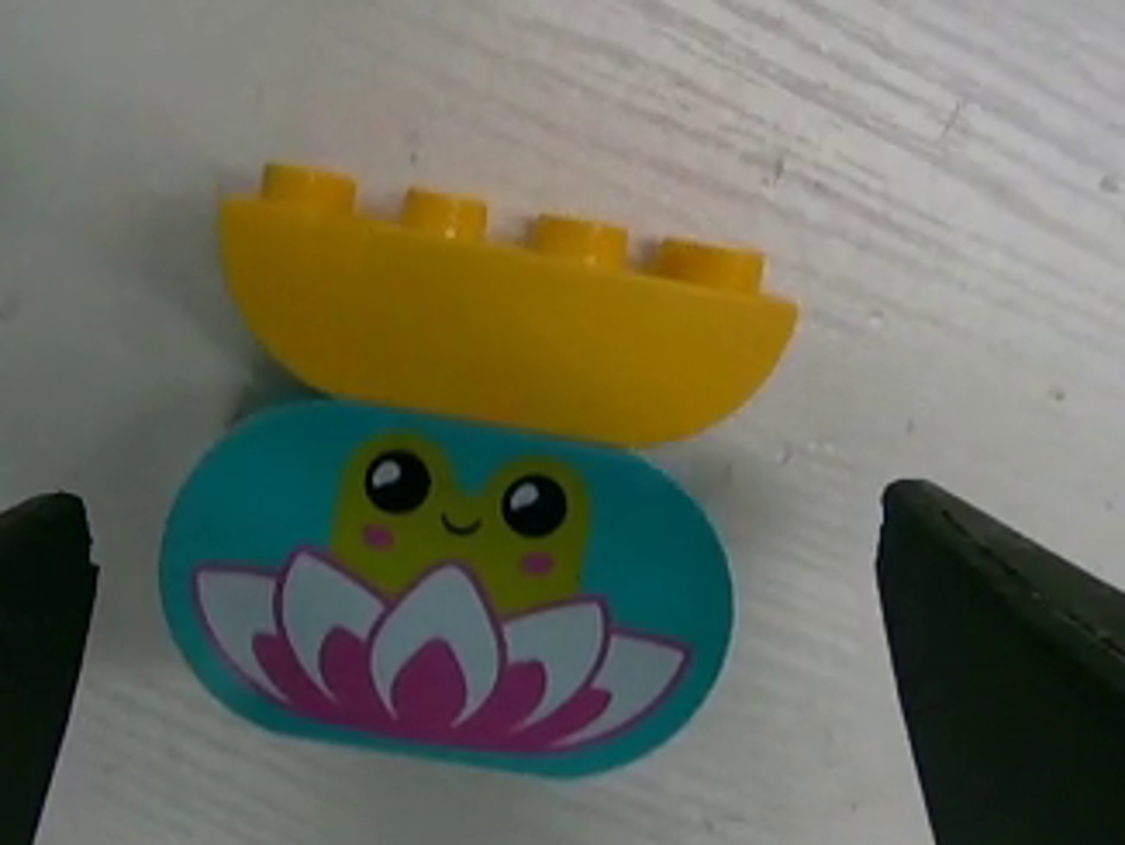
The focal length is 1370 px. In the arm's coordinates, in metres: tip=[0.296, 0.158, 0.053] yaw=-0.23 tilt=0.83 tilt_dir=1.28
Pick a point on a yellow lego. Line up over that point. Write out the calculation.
Yellow lego: pixel (405, 312)
Where the gripper would land: (483, 517)
Gap right in the picture: about -0.008 m
Gap up in the picture: about 0.023 m
Picture right, in the arm's axes = (cos(yaw), sin(yaw)) = (cos(-0.23), sin(-0.23)) = (0.974, -0.228)
Picture up, in the arm's axes = (-sin(yaw), cos(yaw)) = (0.228, 0.974)
Move = gap right * picture right + gap up * picture up = -0.008 * (0.974, -0.228) + 0.023 * (0.228, 0.974) = (-0.003, 0.024) m
Target = tip + move = (0.296, 0.158) + (-0.003, 0.024) = (0.293, 0.182) m
Distance to move = sqrt((-0.003)^2 + 0.024^2) = 0.024 m
Already lined up (within 0.02 m)? 0.024 >= 0.02, so no
